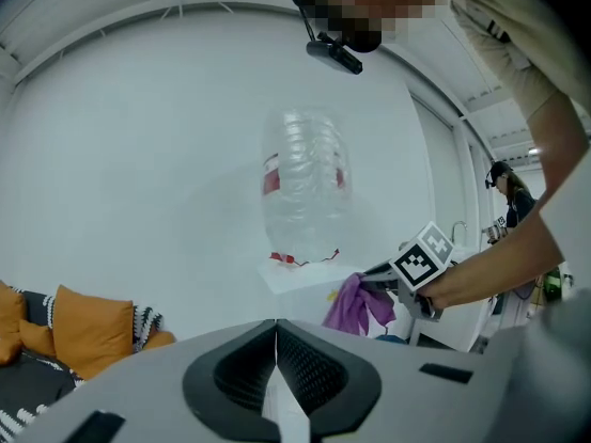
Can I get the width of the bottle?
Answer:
roughly 236 mm
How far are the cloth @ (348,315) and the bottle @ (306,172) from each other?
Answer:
roughly 360 mm
